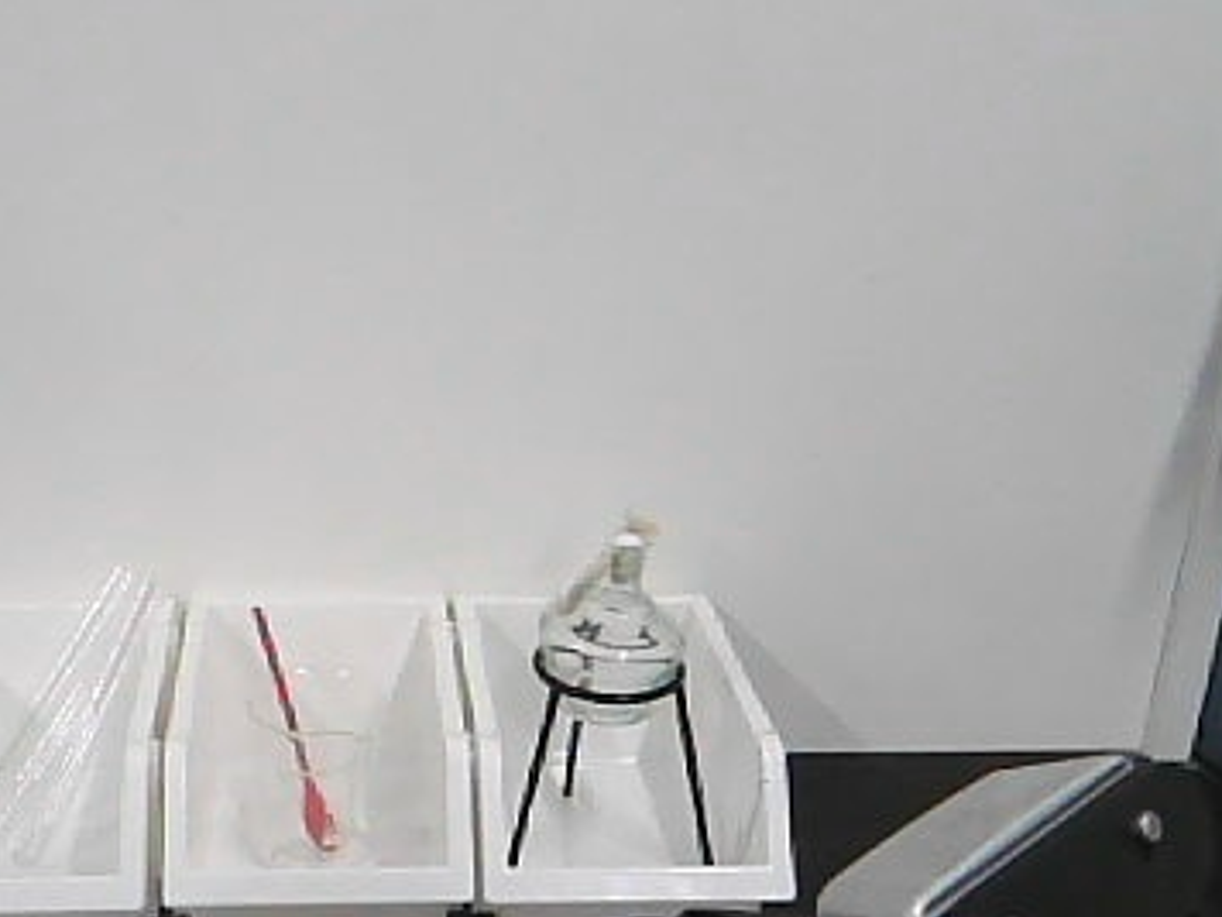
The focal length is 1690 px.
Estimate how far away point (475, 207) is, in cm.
92.2
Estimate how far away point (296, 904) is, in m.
0.838
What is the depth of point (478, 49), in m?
0.891
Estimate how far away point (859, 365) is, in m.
0.966
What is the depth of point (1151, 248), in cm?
94.9
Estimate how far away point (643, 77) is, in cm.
90.0
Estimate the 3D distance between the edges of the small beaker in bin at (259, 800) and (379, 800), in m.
0.070
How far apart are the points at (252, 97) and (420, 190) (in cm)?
10.2
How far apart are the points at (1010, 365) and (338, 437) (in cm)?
39.3
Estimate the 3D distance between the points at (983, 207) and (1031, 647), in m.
0.279
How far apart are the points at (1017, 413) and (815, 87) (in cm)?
23.0
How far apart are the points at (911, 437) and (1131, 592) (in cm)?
18.4
